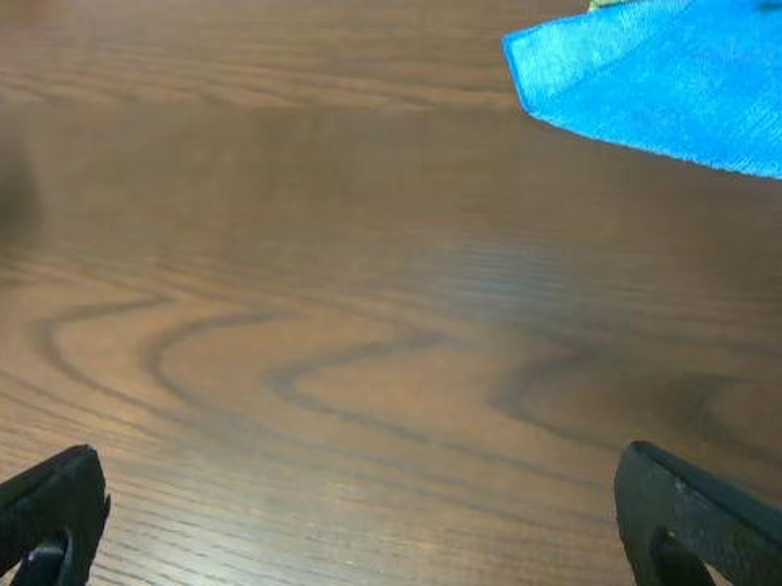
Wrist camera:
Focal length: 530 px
the cloth seen at (727, 83) depth (from camera) (m) = 0.335
L/R of the cloth seen at (727, 83) w.r.t. gripper = right
Tool tip up/down in camera frame to the cloth seen at (727, 83) = up
